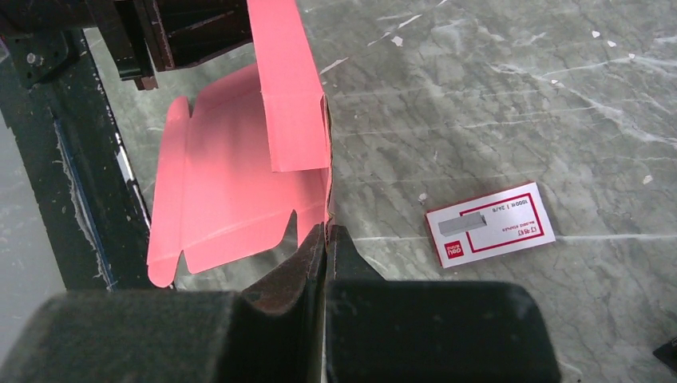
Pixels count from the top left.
What left-right shift would put the TCP in line with the small red-and-white card at [494, 225]?
(1) left 10 centimeters (2) right 10 centimeters
=> (2)
How far forward of the tool tip is the small red-and-white card at [494, 225], along the tool axis? Roughly is fine.
=> 4 centimeters
